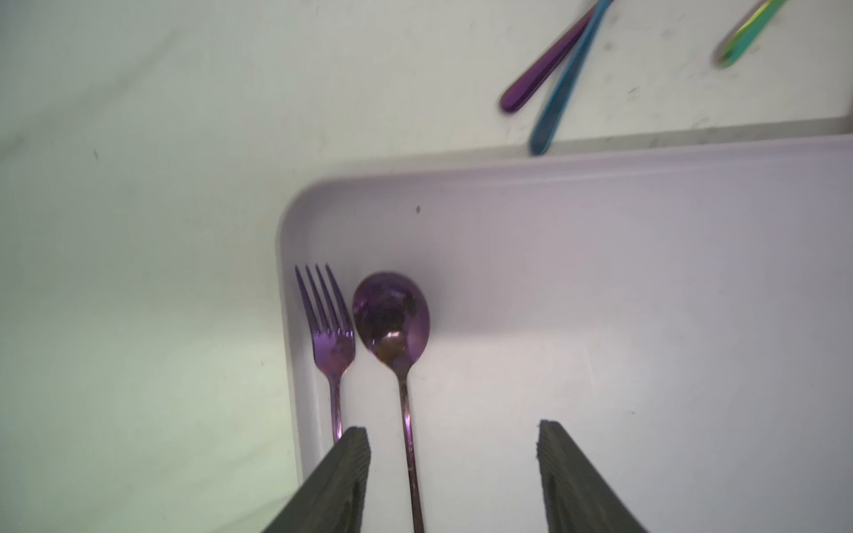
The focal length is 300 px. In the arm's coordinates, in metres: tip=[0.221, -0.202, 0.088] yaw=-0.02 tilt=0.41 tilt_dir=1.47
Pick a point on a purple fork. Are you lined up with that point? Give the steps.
Purple fork: pixel (333, 339)
Spot straight below the gripper: (428, 356)
Gap right in the picture ≈ -0.049 m
Gap up in the picture ≈ 0.011 m
Picture right, in the arm's axes = (cos(yaw), sin(yaw)) = (cos(-0.02), sin(-0.02)) = (1.000, -0.020)
Picture up, in the arm's axes = (-sin(yaw), cos(yaw)) = (0.020, 1.000)
Move = gap right × picture right + gap up × picture up = -0.049 × (1.000, -0.020) + 0.011 × (0.020, 1.000) = (-0.049, 0.012) m
New position = tip + move = (0.221, -0.202) + (-0.049, 0.012) = (0.172, -0.190) m
Distance to move = √((-0.049)² + 0.012²) = 0.050 m
Lined up (within 0.02 m)? 0.050 ≥ 0.02, so no
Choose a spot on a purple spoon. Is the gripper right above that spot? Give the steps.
Purple spoon: pixel (516, 95)
Spot straight below the gripper: (428, 356)
Gap right in the picture ≈ 0.045 m
Gap up in the picture ≈ 0.129 m
Picture right, in the arm's axes = (cos(yaw), sin(yaw)) = (cos(-0.02), sin(-0.02)) = (1.000, -0.020)
Picture up, in the arm's axes = (-sin(yaw), cos(yaw)) = (0.020, 1.000)
Move = gap right × picture right + gap up × picture up = 0.045 × (1.000, -0.020) + 0.129 × (0.020, 1.000) = (0.048, 0.128) m
New position = tip + move = (0.221, -0.202) + (0.048, 0.128) = (0.269, -0.074) m
Distance to move = √(0.048² + 0.128²) = 0.137 m
Lined up (within 0.02 m)? 0.137 ≥ 0.02, so no
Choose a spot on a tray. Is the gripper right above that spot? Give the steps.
Tray: pixel (638, 287)
Spot straight below the gripper: (428, 356)
Gap right in the picture ≈ 0.110 m
Gap up in the picture ≈ 0.035 m
Picture right, in the arm's axes = (cos(yaw), sin(yaw)) = (cos(-0.02), sin(-0.02)) = (1.000, -0.020)
Picture up, in the arm's axes = (-sin(yaw), cos(yaw)) = (0.020, 1.000)
Move = gap right × picture right + gap up × picture up = 0.110 × (1.000, -0.020) + 0.035 × (0.020, 1.000) = (0.111, 0.033) m
New position = tip + move = (0.221, -0.202) + (0.111, 0.033) = (0.332, -0.169) m
Distance to move = √(0.111² + 0.033²) = 0.116 m
Lined up (within 0.02 m)? 0.116 ≥ 0.02, so no
